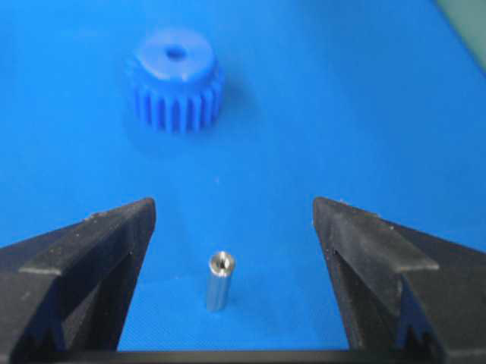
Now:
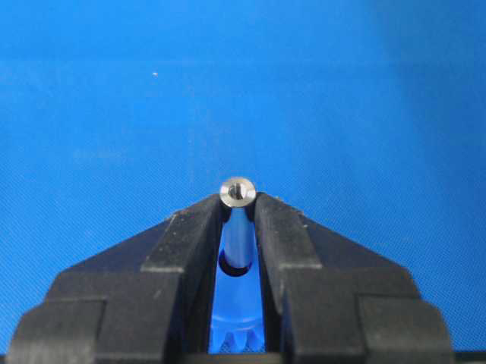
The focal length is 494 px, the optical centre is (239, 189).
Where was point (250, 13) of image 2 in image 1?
out of view
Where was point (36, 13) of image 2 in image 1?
out of view
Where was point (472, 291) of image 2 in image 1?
[341, 124]
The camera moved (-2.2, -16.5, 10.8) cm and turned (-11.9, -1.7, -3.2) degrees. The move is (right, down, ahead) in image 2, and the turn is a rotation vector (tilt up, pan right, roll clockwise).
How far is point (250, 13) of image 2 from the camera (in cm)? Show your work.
Match in image 1: out of view, so can't triangulate
Estimated depth ≈ 31.0 cm
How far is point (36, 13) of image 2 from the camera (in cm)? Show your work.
Match in image 1: out of view, so can't triangulate
Estimated depth ≈ 30.5 cm
